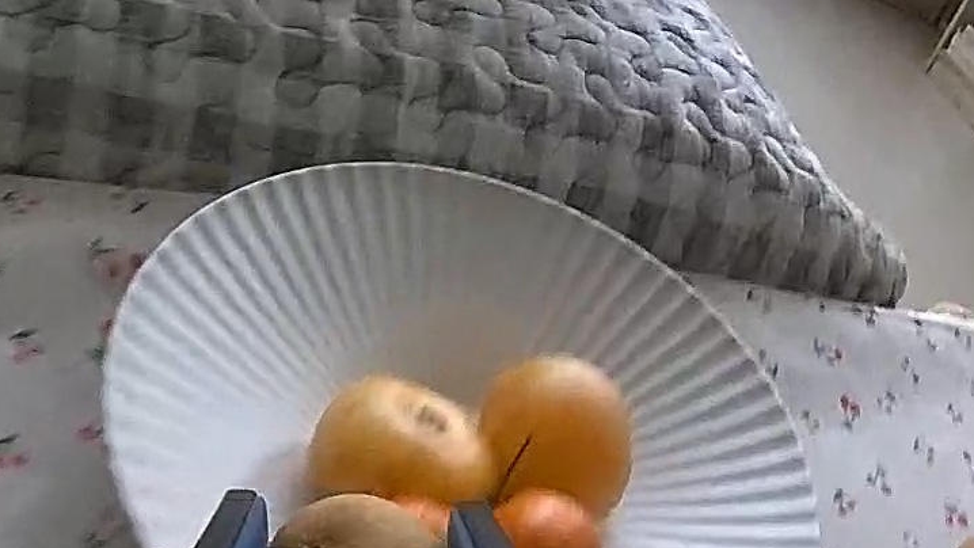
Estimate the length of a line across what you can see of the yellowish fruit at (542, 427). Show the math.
Actual span: about 4.4 cm
Edge pixels: (480, 410), (631, 452)
Span in the image = sqrt((631 - 480)^2 + (452 - 410)^2) = 157 px
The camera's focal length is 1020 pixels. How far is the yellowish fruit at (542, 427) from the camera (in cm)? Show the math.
Distance from the camera = focal length * actual span / span in the image = 1020 * 4.4 / 157 = 28.6 cm
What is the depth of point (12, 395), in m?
0.286
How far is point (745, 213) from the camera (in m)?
0.421
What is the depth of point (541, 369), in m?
0.281
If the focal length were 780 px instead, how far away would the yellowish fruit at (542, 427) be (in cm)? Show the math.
Distance from the camera = focal length * actual span / span in the image = 780 * 4.4 / 157 = 21.9 cm
